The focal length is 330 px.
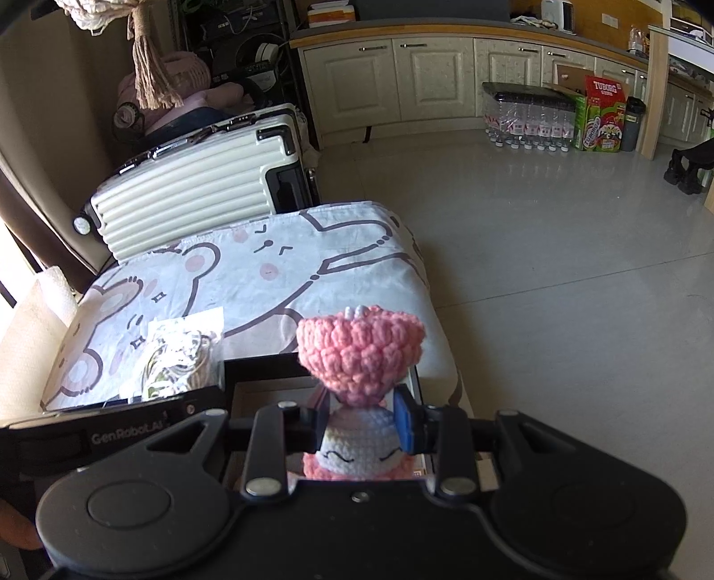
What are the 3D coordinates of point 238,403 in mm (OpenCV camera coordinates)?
(-137, 102, 344)

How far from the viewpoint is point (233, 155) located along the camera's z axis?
56.6 cm

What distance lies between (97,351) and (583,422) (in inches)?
33.60

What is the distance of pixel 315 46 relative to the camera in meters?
1.292

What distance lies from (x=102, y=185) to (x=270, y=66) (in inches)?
39.88

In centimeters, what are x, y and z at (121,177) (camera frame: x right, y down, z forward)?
(-59.9, -33.3, 62.5)

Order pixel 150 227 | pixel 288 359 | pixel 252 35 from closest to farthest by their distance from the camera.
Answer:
pixel 288 359, pixel 150 227, pixel 252 35

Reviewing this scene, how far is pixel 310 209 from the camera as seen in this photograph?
60.9 centimetres

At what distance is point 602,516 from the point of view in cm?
3.9

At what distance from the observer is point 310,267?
1.616ft

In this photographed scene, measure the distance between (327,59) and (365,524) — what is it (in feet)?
6.113

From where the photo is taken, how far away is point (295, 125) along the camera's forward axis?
60.8cm

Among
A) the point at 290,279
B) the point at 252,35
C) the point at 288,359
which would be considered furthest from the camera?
the point at 252,35

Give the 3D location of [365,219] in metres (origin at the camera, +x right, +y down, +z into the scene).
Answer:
(0.006, -0.152, 0.545)

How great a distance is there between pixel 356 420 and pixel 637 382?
545 millimetres

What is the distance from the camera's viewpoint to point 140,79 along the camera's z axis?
1.243 ft

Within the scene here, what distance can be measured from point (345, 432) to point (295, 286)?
0.377 meters

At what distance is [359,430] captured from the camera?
11.4 cm

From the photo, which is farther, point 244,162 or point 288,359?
point 244,162

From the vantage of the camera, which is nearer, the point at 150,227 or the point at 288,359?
the point at 288,359

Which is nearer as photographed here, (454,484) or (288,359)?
(454,484)

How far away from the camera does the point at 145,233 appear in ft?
2.272

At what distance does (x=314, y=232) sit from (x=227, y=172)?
9.45 inches
